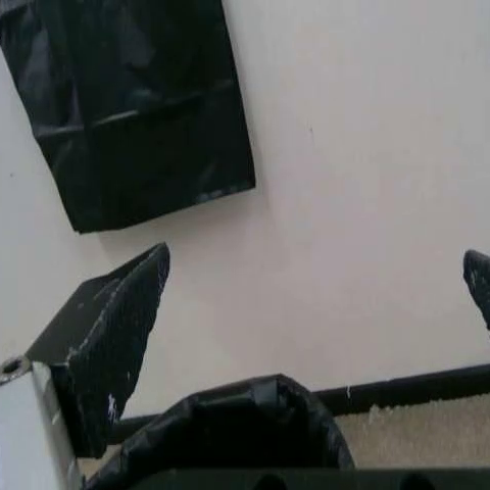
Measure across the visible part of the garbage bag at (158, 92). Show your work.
Actual size ≈ 30.1 cm
Opposite edges: (29, 119), (236, 76)
Apparent size = √((236 − 29)² + (119 − 76)²) = 211 px
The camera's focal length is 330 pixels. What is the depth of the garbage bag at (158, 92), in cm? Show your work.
Distance = focal length × actual size ÷ apparent size = 330 × 30.1 ÷ 211 = 47.1 cm
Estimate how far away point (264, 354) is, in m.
0.660
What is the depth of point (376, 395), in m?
0.667
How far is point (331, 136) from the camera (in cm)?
49.4
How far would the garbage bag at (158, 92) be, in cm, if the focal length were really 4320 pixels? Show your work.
Distance = focal length × actual size ÷ apparent size = 4320 × 30.1 ÷ 211 = 616.3 cm
